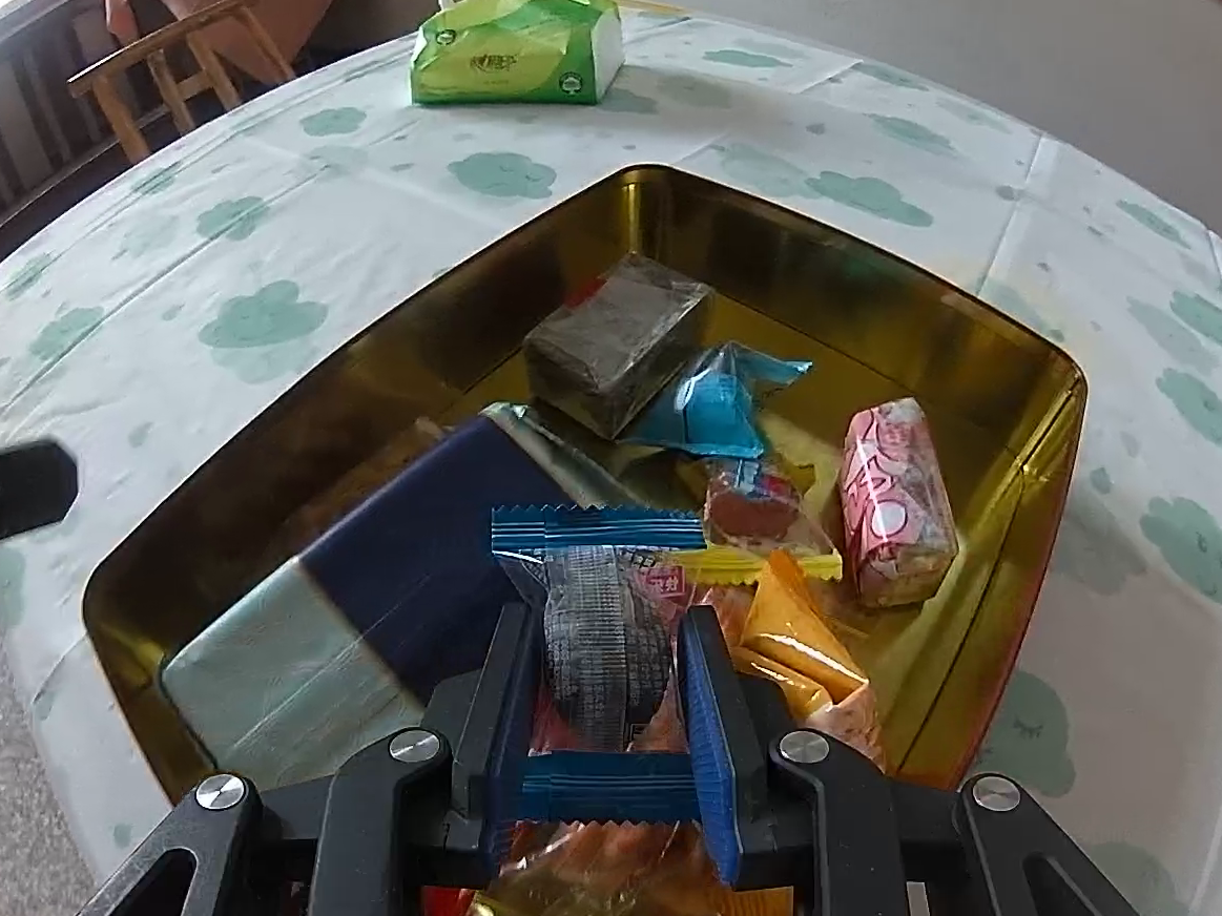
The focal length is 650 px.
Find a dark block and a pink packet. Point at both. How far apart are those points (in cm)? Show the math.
Dark block: at (616, 350), depth ≈ 19.1 cm
Pink packet: at (895, 501), depth ≈ 15.2 cm
Offset in the image plane ≈ 8.2 cm
Depth offset = 19.1 - 15.2 = 3.9 cm
Distance = √(offset in the image plane² + depth offset²) = √(8.2² + 3.9²) = 9.1 cm
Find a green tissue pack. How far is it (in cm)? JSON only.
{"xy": [512, 46], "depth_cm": 35.4}
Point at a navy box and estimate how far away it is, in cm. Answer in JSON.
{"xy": [402, 571], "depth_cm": 13.8}
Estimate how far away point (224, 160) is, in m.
0.380
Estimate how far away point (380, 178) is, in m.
0.329
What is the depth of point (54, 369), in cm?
25.0
